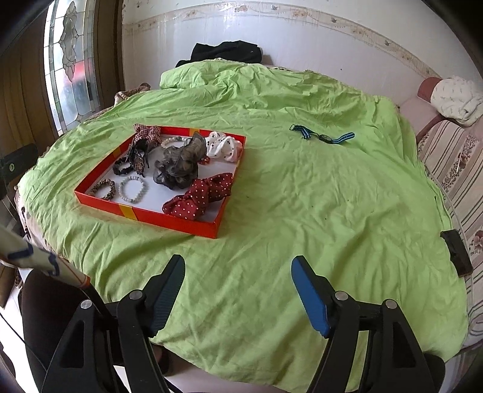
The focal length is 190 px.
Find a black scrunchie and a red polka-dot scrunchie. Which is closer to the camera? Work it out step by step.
Black scrunchie: at (122, 168), depth ≈ 31.0 cm
Red polka-dot scrunchie: at (201, 195), depth ≈ 21.3 cm
Depths: 21.3 < 31.0
Closer to the camera: red polka-dot scrunchie
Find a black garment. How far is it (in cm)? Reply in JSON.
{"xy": [226, 51], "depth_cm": 62.5}
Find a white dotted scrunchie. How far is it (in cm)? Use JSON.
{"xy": [225, 147], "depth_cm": 33.5}
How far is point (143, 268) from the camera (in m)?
0.195
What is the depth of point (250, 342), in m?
0.155
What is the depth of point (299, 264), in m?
0.104
